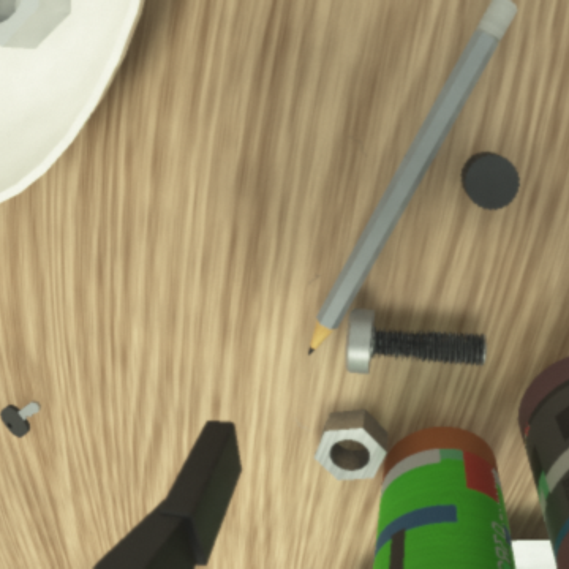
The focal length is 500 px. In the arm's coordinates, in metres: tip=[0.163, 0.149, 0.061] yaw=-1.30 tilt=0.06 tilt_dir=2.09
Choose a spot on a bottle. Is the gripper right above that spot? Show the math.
Bottle: at (565, 449)
Going straight down, the gripper lands at: (419, 352)
Gap right in the picture ≈ 0.048 m
Gap up in the picture ≈ -0.018 m
Picture right, in the arm's axes = (cos(yaw), sin(yaw)) = (cos(-1.30), sin(-1.30)) = (0.267, -0.964)
Picture up, in the arm's axes = (-sin(yaw), cos(yaw)) = (0.964, 0.267)
Move = gap right * picture right + gap up * picture up = 0.048 * (0.267, -0.964) + (-0.018) * (0.964, 0.267) = (-0.005, -0.051) m
New position = tip + move = (0.163, 0.149) + (-0.005, -0.051) = (0.158, 0.098) m
Distance to move = sqrt((-0.005)^2 + (-0.051)^2) = 0.051 m
Lined up (within 0.02 m)? 0.051 >= 0.02, so no
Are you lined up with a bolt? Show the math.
Bolt: at (411, 345)
Going straight down, the gripper lands at: (419, 352)
Gap right in the picture ≈ -0.002 m
Gap up in the picture ≈ 0.003 m
Picture right, in the arm's axes = (cos(yaw), sin(yaw)) = (cos(-1.30), sin(-1.30)) = (0.267, -0.964)
Picture up, in the arm's axes = (-sin(yaw), cos(yaw)) = (0.964, 0.267)
Move = gap right * picture right + gap up * picture up = -0.002 * (0.267, -0.964) + 0.003 * (0.964, 0.267) = (0.002, 0.003) m
New position = tip + move = (0.163, 0.149) + (0.002, 0.003) = (0.165, 0.152) m
Distance to move = sqrt(0.002^2 + 0.003^2) = 0.004 m
Lined up (within 0.02 m)? 0.004 < 0.02, so yes
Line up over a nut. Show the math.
Nut: at (351, 459)
Going straight down, the gripper lands at: (419, 352)
Gap right in the picture ≈ -0.025 m
Gap up in the picture ≈ -0.056 m
Picture right, in the arm's axes = (cos(yaw), sin(yaw)) = (cos(-1.30), sin(-1.30)) = (0.267, -0.964)
Picture up, in the arm's axes = (-sin(yaw), cos(yaw)) = (0.964, 0.267)
Move = gap right * picture right + gap up * picture up = -0.025 * (0.267, -0.964) + (-0.056) * (0.964, 0.267) = (-0.061, 0.009) m
New position = tip + move = (0.163, 0.149) + (-0.061, 0.009) = (0.102, 0.158) m
Distance to move = sqrt((-0.061)^2 + 0.009^2) = 0.062 m
Lined up to begin with (within 0.02 m)? 0.062 >= 0.02, so no
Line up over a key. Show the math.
Key: at (19, 418)
Going straight down, the gripper lands at: (419, 352)
Gap right in the picture ≈ -0.208 m
Gap up in the picture ≈ -0.061 m
Picture right, in the arm's axes = (cos(yaw), sin(yaw)) = (cos(-1.30), sin(-1.30)) = (0.267, -0.964)
Picture up, in the arm's axes = (-sin(yaw), cos(yaw)) = (0.964, 0.267)
Move = gap right * picture right + gap up * picture up = -0.208 * (0.267, -0.964) + (-0.061) * (0.964, 0.267) = (-0.114, 0.184) m
New position = tip + move = (0.163, 0.149) + (-0.114, 0.184) = (0.049, 0.333) m
Distance to move = sqrt((-0.114)^2 + 0.184^2) = 0.216 m
Lined up to begin with (within 0.02 m)? 0.216 >= 0.02, so no
